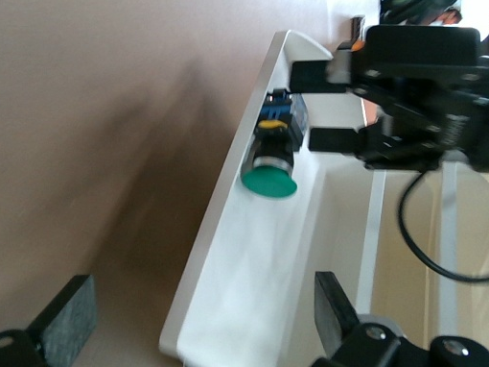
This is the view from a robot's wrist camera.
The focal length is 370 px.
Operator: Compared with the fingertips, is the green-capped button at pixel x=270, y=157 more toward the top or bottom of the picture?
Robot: top
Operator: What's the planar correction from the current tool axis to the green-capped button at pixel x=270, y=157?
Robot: 3.8 centimeters right, 4.3 centimeters up
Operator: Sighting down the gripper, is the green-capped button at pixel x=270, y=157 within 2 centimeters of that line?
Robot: no
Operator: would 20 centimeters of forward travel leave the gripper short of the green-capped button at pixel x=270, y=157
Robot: no
